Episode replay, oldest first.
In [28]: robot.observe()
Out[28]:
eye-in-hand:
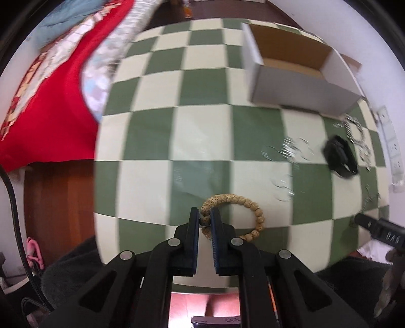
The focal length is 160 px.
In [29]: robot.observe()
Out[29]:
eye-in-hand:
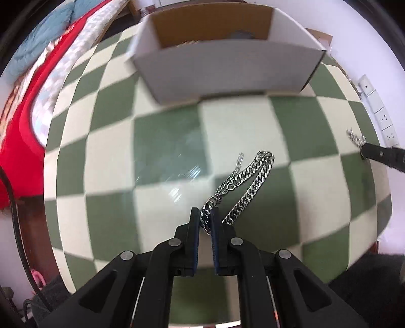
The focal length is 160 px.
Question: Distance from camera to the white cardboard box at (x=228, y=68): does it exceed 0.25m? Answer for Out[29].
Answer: no

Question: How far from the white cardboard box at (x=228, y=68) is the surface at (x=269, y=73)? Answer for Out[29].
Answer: 0.043m

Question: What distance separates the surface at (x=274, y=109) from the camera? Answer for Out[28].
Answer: 0.187m

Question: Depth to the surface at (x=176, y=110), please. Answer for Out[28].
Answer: 0.198m

